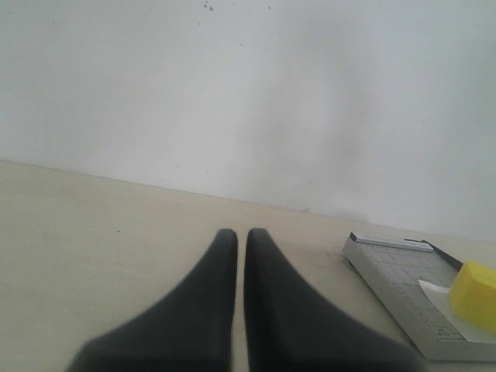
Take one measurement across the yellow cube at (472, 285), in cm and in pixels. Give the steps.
True span ≈ 8.2 cm
Endpoints: (472, 261), (472, 323)
Span in the image = 323 − 261 = 62 px
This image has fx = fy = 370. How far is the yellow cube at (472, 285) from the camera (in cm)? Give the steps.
Depth = focal length × true span / span in the image = 370 × 8.2 / 62 = 48.9 cm
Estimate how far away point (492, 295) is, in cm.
47.7
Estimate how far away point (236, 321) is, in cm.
43.5
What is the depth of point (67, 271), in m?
0.43
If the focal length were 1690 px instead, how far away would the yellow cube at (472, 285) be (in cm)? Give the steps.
Depth = focal length × true span / span in the image = 1690 × 8.2 / 62 = 223.5 cm
